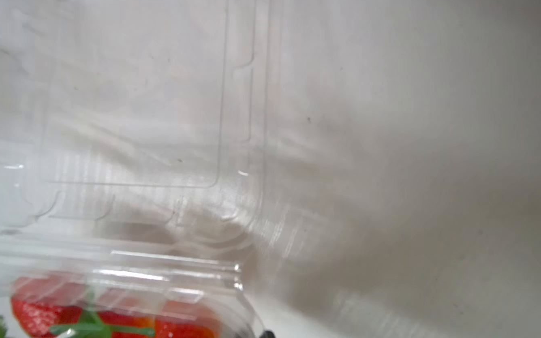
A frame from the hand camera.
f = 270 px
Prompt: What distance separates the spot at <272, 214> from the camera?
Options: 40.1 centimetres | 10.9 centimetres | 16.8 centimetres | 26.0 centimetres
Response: 10.9 centimetres

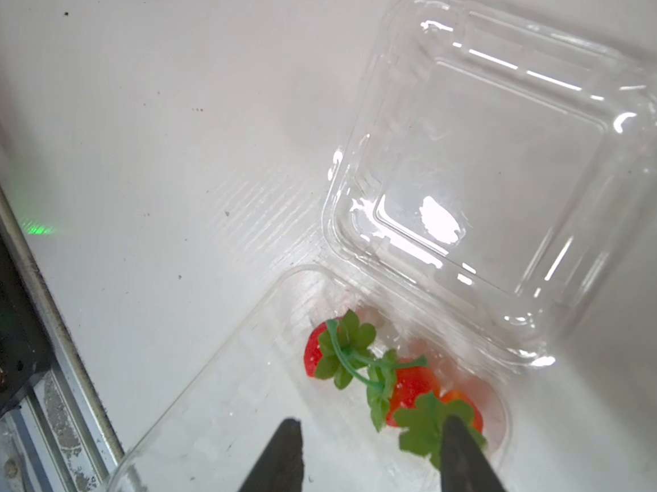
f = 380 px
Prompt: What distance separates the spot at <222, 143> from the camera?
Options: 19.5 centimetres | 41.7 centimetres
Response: 19.5 centimetres

